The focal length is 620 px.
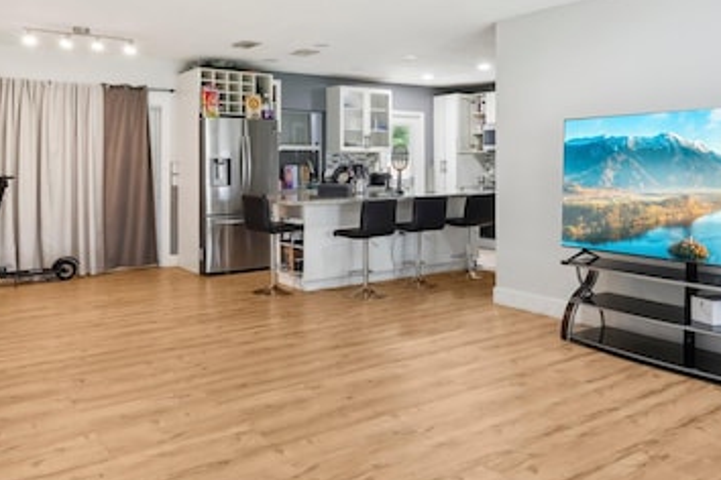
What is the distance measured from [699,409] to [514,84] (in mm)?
2925

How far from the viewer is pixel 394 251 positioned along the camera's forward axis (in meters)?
6.86

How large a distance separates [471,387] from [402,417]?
0.60 meters

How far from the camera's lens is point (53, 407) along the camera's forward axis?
3444mm

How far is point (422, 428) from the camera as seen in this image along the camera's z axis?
10.5 ft

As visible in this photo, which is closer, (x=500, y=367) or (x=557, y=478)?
(x=557, y=478)

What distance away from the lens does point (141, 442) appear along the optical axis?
3.04 meters

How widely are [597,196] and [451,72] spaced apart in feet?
15.3

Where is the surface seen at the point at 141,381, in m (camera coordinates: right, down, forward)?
(-1.32, 0.84, 3.83)

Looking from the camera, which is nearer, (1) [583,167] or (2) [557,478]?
(2) [557,478]

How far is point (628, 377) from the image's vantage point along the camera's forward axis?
3.91 m

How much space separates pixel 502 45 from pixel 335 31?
5.18ft

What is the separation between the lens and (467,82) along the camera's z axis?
9685 mm

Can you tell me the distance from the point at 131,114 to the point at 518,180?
183 inches

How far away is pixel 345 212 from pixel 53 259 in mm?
3363

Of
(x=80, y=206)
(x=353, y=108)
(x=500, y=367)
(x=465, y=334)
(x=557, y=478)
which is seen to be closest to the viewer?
(x=557, y=478)

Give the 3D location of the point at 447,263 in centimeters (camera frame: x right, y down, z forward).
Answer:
(101, 24, 730)

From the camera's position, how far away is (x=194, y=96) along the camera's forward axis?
710 cm

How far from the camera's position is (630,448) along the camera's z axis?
2995 millimetres

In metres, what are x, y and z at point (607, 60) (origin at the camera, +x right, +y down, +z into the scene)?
(1.88, -1.38, 4.57)

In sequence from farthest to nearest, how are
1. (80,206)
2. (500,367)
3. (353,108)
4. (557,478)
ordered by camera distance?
(353,108), (80,206), (500,367), (557,478)

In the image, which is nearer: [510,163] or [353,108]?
[510,163]

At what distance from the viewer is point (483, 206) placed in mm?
6856
